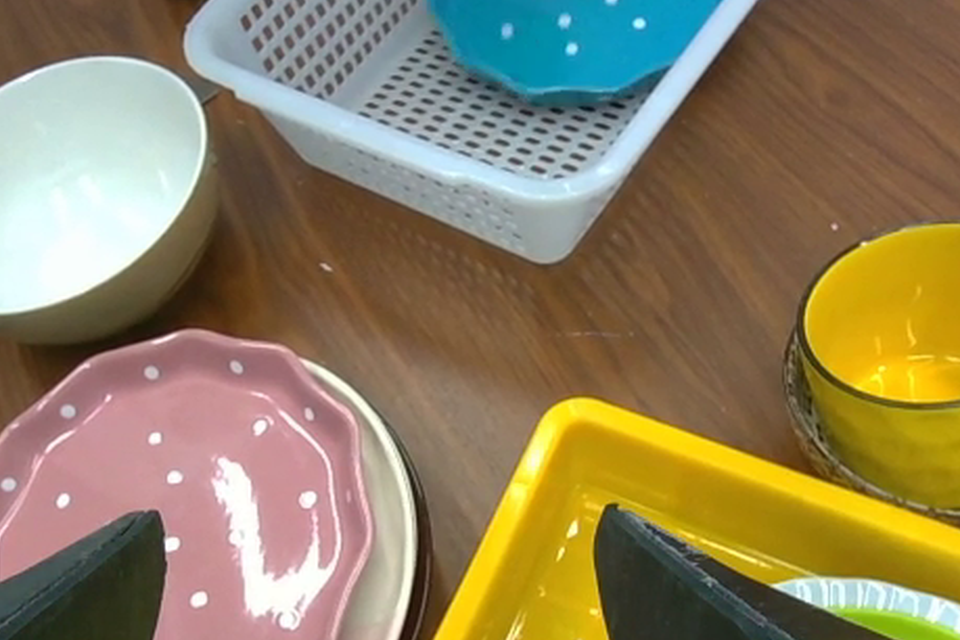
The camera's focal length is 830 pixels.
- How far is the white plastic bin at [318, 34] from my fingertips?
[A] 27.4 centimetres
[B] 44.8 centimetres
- B
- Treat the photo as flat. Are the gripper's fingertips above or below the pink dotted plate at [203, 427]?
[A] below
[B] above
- A
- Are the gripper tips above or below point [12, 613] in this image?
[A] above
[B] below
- A
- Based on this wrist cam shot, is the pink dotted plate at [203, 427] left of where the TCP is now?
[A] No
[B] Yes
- B
